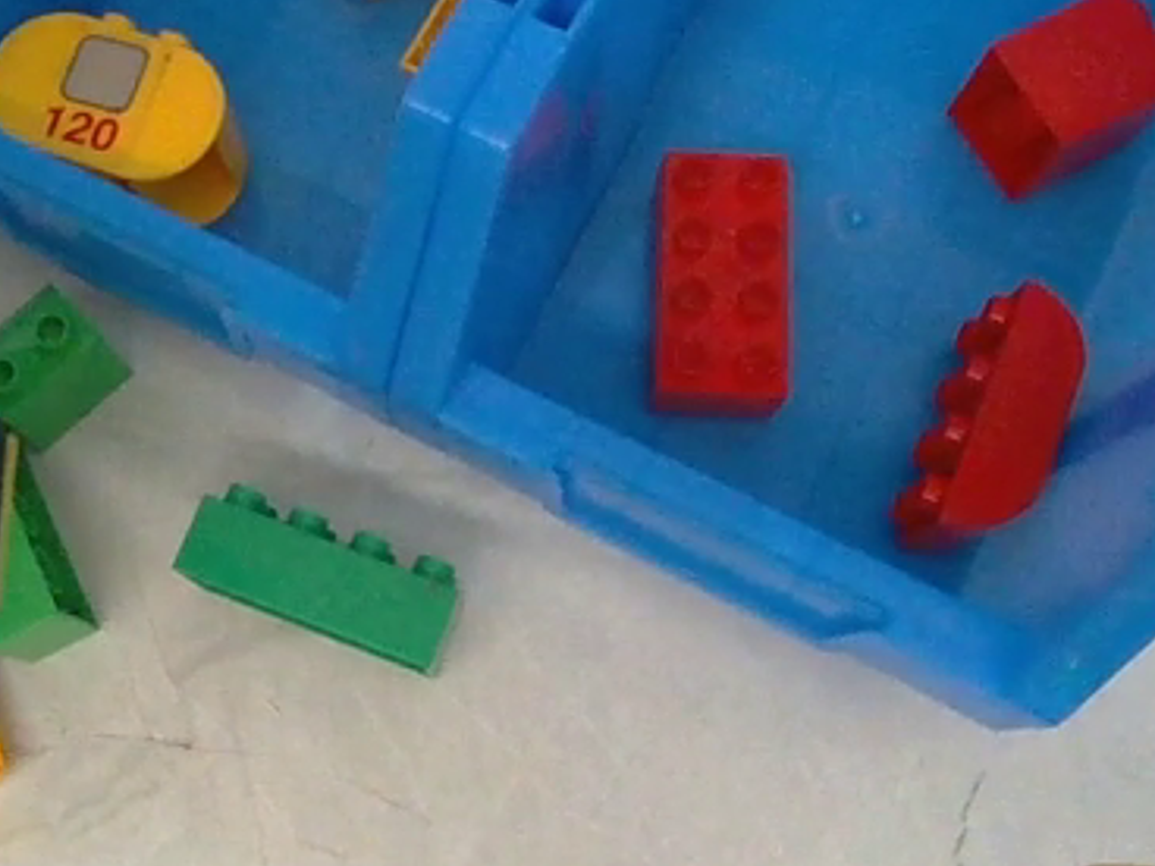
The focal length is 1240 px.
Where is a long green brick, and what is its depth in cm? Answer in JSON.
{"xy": [318, 578], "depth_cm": 28.0}
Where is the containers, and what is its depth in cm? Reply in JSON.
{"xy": [513, 92], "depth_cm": 21.7}
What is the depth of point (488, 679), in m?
0.304
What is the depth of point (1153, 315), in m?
0.267
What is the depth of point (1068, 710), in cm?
23.8
